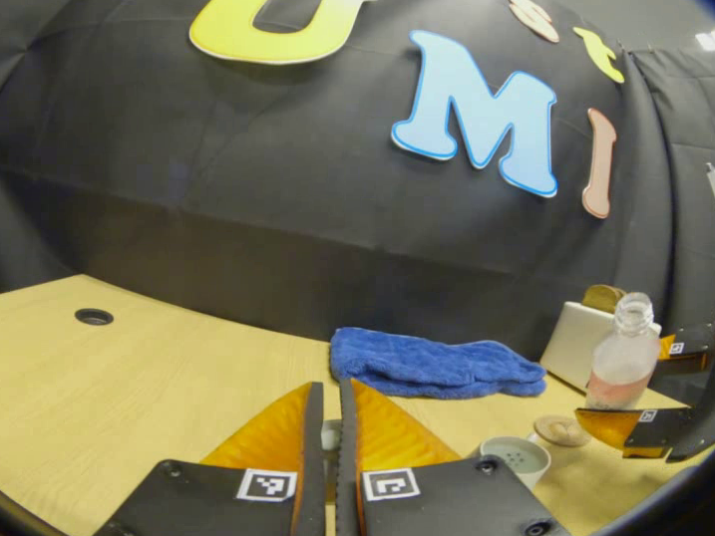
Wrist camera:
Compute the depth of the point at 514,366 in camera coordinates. roughly 49.1 cm
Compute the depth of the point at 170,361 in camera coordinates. roughly 30.7 cm
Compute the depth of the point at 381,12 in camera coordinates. roughly 46.0 cm
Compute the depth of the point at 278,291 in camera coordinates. roughly 50.8 cm
